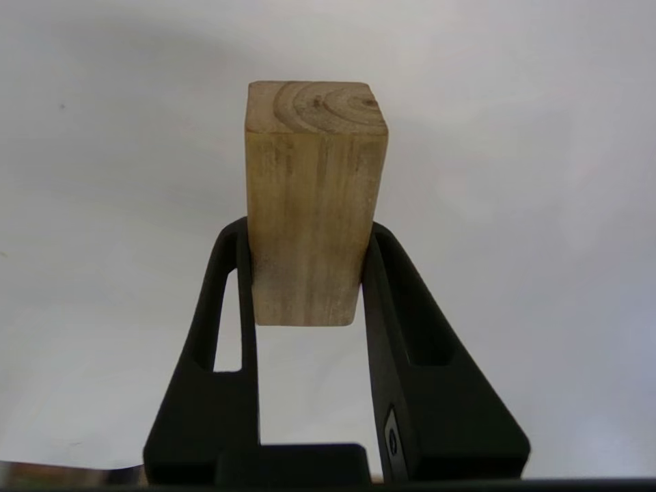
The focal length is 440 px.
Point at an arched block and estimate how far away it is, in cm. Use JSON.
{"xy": [316, 197], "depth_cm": 9.7}
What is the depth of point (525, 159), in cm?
22.8
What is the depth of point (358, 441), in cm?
33.9
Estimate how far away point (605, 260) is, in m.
0.275
